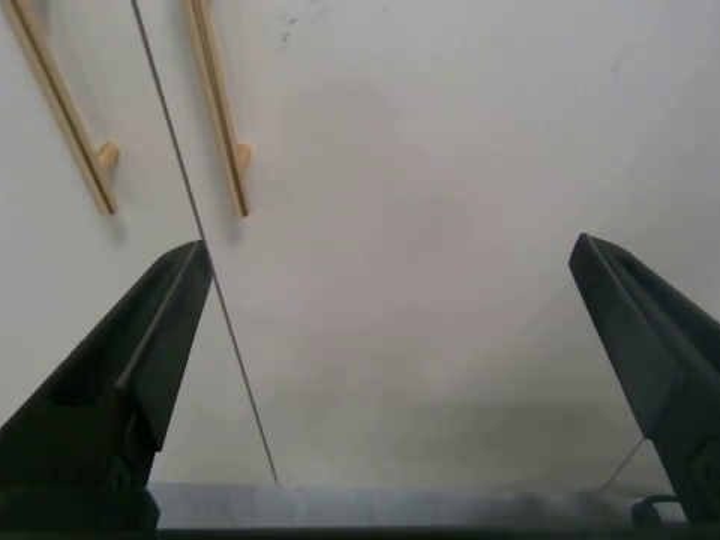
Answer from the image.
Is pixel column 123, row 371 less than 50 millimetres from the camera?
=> No.
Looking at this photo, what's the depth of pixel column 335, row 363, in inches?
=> The camera is 16.5 inches from pixel column 335, row 363.
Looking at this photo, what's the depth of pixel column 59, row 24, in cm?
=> About 22.3 centimetres.
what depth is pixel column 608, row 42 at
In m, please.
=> I'd say 0.228 metres.
